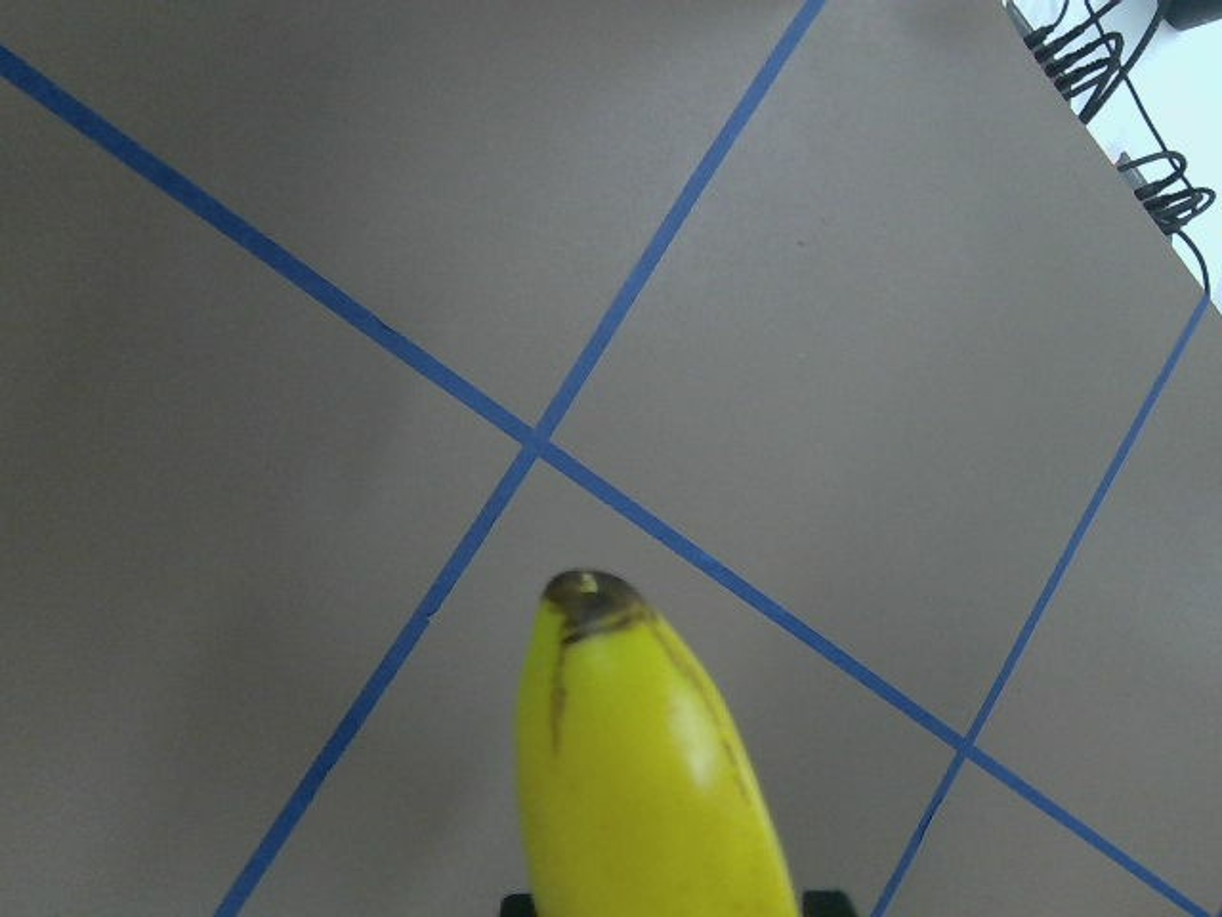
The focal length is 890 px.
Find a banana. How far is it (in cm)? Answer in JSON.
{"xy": [646, 822], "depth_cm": 15.1}
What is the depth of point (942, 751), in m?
0.61
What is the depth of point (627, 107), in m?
0.46
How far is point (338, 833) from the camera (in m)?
0.44
